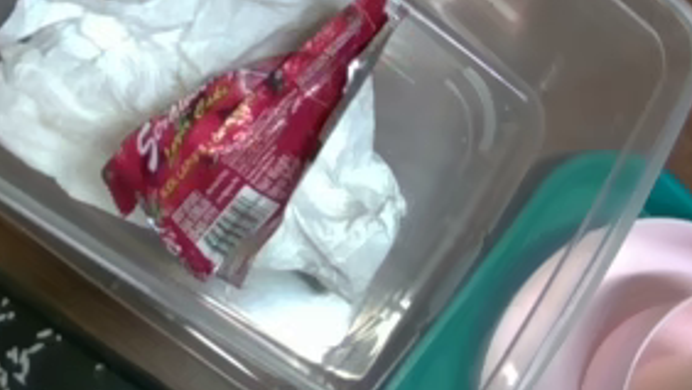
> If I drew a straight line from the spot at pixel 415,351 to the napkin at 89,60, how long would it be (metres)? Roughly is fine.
0.18 m
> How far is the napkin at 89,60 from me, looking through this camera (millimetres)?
297 mm
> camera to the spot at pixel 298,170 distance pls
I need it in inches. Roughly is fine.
12 in
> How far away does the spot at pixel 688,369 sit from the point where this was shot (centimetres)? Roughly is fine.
35 cm
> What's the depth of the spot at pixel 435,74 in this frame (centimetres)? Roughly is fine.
38 cm
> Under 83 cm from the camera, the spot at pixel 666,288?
yes
